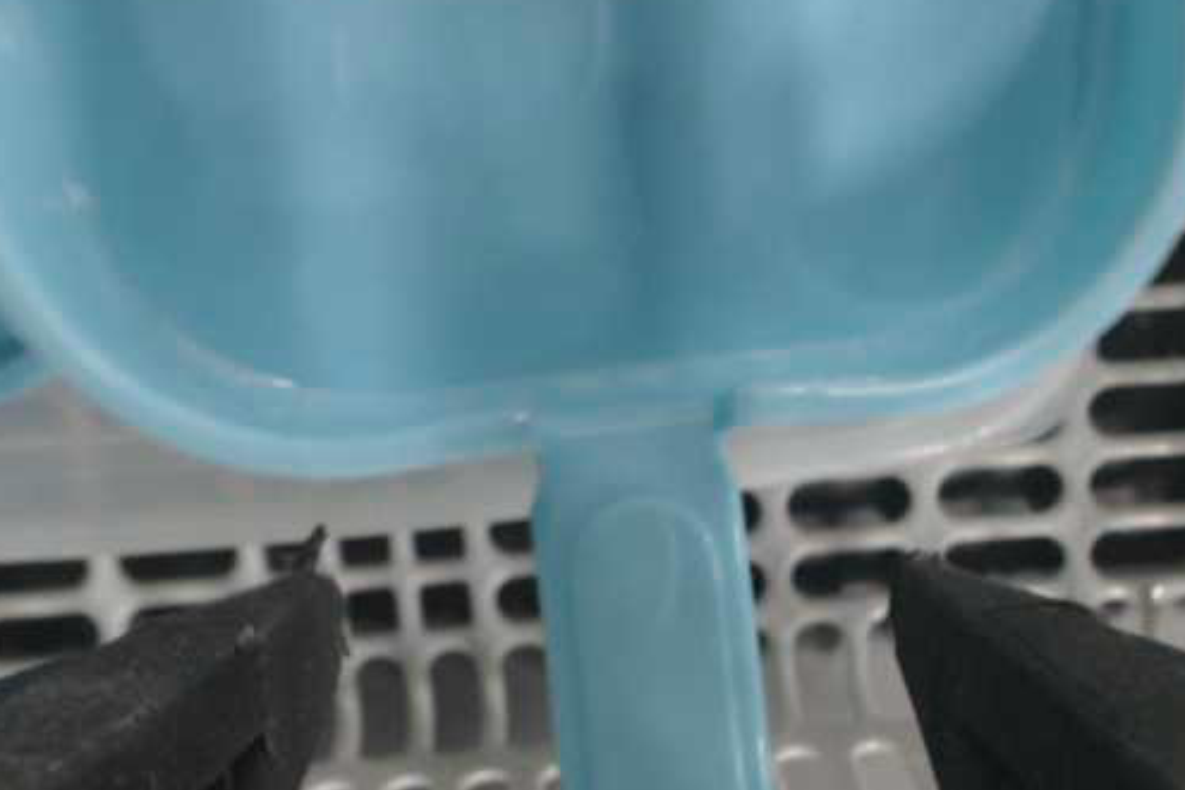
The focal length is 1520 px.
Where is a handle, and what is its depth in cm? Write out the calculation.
Pixel: (654, 760)
Edges: (559, 737), (763, 714)
Apparent span = sqrt((763 - 559)^2 + (737 - 714)^2) = 205 px
Real span: about 2.4 cm
Distance from the camera = focal length * real span / apparent span = 1520 * 2.4 / 205 = 17.8 cm
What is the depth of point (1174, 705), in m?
0.10
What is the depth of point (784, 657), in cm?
28.4
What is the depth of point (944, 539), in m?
0.28
